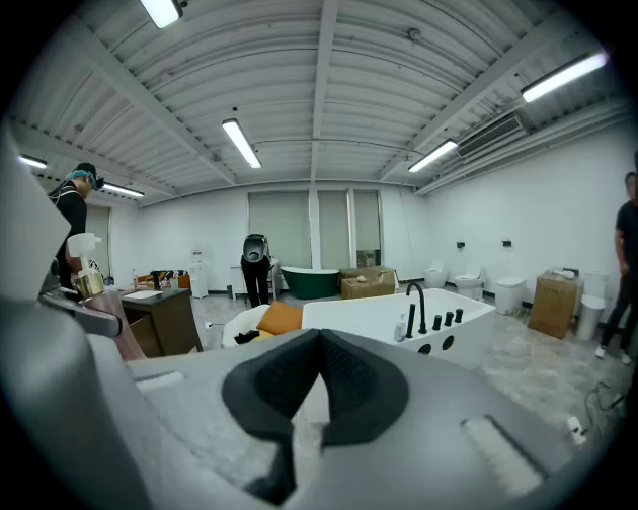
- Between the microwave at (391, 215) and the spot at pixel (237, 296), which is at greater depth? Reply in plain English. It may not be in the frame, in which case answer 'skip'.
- skip
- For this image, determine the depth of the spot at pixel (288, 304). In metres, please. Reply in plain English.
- Close to 2.94 m.
